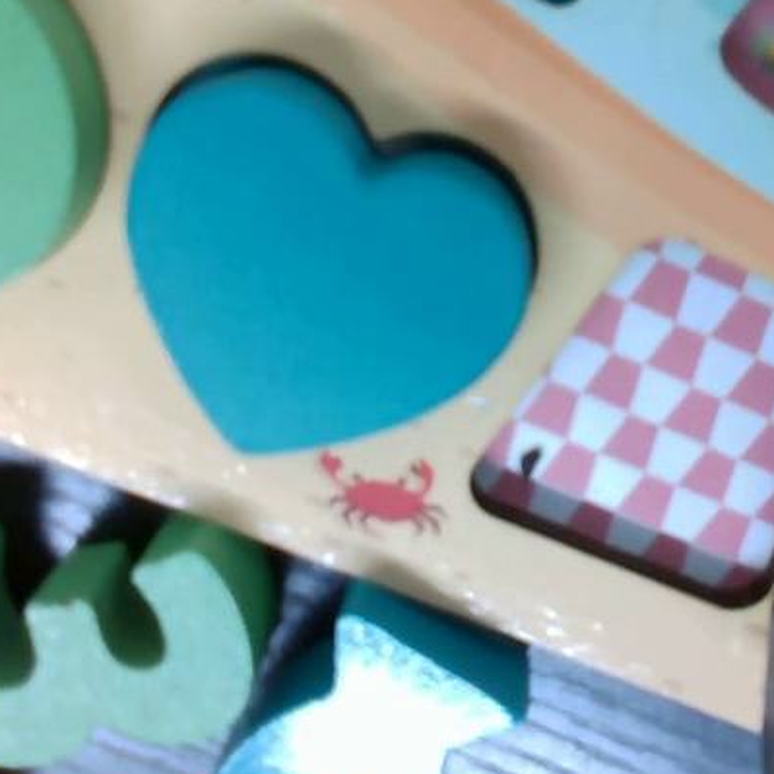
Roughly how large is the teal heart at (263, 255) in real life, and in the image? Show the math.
True span ≈ 3.6 cm
Edges: (129, 194), (494, 362)
Span in the image = √((494 − 129)² + (362 − 194)²) = 402 px
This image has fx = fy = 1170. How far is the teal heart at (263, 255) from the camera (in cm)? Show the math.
Distance from the camera = focal length × true span ÷ span in the image = 1170 × 3.6 ÷ 402 = 10.5 cm
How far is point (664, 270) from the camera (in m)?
0.117
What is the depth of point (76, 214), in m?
0.108
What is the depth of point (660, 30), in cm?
10.5
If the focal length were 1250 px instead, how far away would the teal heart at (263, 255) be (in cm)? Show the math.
Distance from the camera = focal length × true span ÷ span in the image = 1250 × 3.6 ÷ 402 = 11.2 cm
